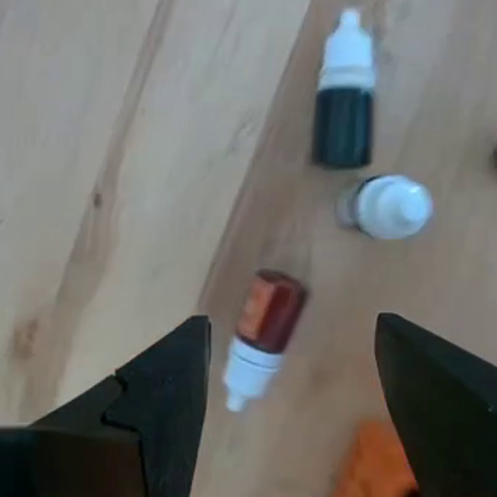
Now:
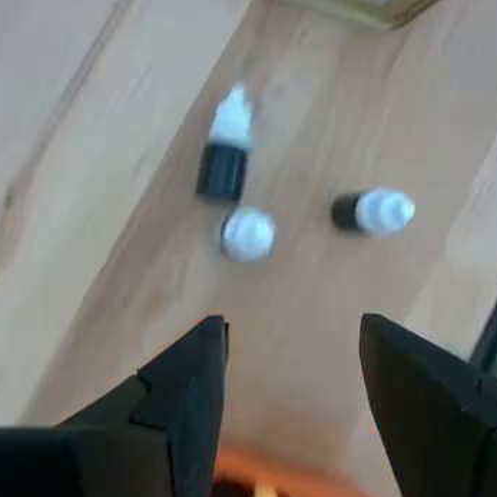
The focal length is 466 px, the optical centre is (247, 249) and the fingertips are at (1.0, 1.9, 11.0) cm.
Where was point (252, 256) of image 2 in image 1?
[401, 232]
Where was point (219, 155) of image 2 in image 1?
[339, 104]
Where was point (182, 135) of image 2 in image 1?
[286, 86]
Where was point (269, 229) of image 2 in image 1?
[422, 198]
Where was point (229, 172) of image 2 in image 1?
[356, 125]
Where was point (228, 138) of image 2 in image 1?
[345, 79]
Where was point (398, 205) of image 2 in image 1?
out of view
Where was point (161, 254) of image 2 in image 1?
[278, 240]
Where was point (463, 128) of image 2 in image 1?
out of view
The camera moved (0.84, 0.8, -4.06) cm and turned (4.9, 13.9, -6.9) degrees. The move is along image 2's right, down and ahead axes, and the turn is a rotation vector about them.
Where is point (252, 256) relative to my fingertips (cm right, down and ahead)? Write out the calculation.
Same point in image 1: (401, 232)
Lens distortion: small
Corrected for the turn = (401, 232) rotated by (-4.9, -13.9, 6.9) degrees = (282, 283)
Parallax in x = 282 - 252 = 30 px
Pixels from centre = 282 - 247 = 35 px
Depth = (focal length · move right - pixels from centre · move ahead) / parallax = (466 · 0.84 - 35 · (-4.06)) / 30 = (391.44 - (-142.1)) / 30 = 533.54 / 30 = 17.8 cm
Right of the camera = (x - centre x) · depth / focal length = (252 - 247) · 17.8 / 466 = 0.2 cm
Down from the camera = (y - centre y) · depth / focal length = (256 - 249) · 17.8 / 466 = 0.3 cm
Offset = (right, down, depth) - fingertips = (0.2, 0.3, 17.8) - (1.0, 1.9, 11.0) = (-0.8, -1.6, 6.8) cm
Between the fingers? no
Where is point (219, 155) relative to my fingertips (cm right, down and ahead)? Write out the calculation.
Same point in image 1: (339, 104)
Lens distortion: small
Corrected for the turn = (339, 104) rotated by (-4.9, -13.9, 6.9) degrees = (238, 154)
Parallax in x = 238 - 219 = 19 px
Pixels from centre = 238 - 247 = -9 px
Depth = (focal length · move right - pixels from centre · move ahead) / parallax = (466 · 0.84 - (-9) · (-4.06)) / 19 = (391.44 - 36.54) / 19 = 354.9 / 19 = 18.7 cm
Right of the camera = (x - centre x) · depth / focal length = (219 - 247) · 18.7 / 466 = -1.1 cm
Down from the camera = (y - centre y) · depth / focal length = (155 - 249) · 18.7 / 466 = -3.8 cm
Offset = (right, down, depth) - fingertips = (-1.1, -3.8, 18.7) - (1.0, 1.9, 11.0) = (-2.1, -5.7, 7.7) cm
Between the fingers? no
